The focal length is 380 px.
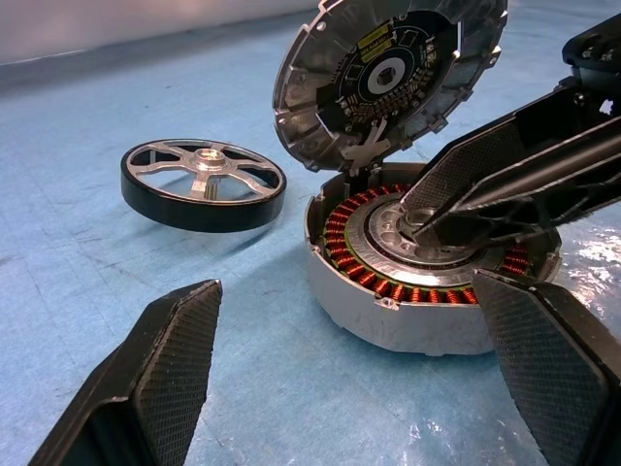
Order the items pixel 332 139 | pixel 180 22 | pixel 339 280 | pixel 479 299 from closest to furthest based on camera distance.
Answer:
pixel 479 299
pixel 339 280
pixel 332 139
pixel 180 22

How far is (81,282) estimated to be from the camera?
0.167 meters

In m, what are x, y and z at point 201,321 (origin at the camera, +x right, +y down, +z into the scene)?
(-0.026, 0.020, 0.090)

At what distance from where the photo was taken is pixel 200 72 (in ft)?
1.250

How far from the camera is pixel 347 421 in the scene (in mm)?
120

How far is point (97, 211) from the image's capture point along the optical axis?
20.7cm

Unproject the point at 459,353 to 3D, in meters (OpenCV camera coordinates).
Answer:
(0.050, 0.039, 0.126)

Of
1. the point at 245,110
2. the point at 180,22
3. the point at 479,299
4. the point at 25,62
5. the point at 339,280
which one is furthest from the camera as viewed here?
the point at 180,22

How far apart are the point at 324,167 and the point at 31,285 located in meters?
0.138

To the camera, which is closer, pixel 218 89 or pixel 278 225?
pixel 278 225

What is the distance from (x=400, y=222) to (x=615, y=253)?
0.378ft

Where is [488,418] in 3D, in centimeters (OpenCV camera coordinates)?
(5.6, 5.7, 11.8)

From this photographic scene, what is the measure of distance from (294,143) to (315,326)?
0.071m

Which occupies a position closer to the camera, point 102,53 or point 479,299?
point 479,299

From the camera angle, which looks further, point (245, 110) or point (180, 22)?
point (180, 22)

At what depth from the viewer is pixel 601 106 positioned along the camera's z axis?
4.89 inches

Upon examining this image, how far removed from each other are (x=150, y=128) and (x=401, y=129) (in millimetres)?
204

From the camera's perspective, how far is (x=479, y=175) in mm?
125

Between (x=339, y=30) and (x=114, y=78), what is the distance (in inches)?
13.17

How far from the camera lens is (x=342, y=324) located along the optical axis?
0.135 metres

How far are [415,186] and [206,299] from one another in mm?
89

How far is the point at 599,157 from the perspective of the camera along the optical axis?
10.4 cm

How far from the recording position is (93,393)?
61 millimetres
